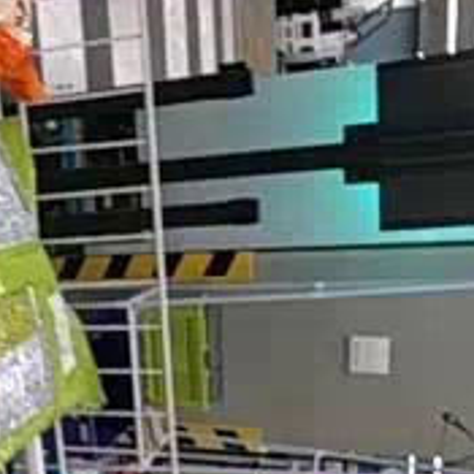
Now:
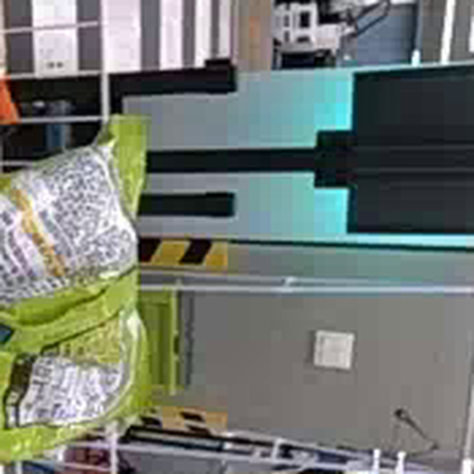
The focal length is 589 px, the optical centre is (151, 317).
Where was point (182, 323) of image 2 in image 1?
[211, 337]
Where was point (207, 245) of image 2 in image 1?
[231, 255]
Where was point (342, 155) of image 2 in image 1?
[372, 149]
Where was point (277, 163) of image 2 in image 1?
[303, 163]
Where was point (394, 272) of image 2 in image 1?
[427, 270]
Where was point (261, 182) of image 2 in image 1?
[287, 184]
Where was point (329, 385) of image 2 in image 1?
[367, 392]
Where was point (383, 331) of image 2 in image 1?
[421, 333]
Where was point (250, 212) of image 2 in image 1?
[276, 217]
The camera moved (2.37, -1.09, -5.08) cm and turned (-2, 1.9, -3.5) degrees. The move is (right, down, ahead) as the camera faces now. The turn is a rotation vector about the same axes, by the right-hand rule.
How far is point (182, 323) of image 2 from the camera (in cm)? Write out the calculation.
In image 1: (211, 337)
Lens distortion: small
With the camera's turn undone = (211, 337) rotated by (2, -1.9, 3.5) degrees = (191, 319)
Disparity in x = 191 − 182 = 9 px, too small to triangulate
Depth ≈ 197.5 cm
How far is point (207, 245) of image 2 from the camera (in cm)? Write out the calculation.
In image 1: (231, 255)
Lens distortion: small
With the camera's turn undone = (231, 255) rotated by (2, -1.9, 3.5) degrees = (216, 239)
Disparity in x = 216 − 207 = 9 px, too small to triangulate
Depth ≈ 212.3 cm
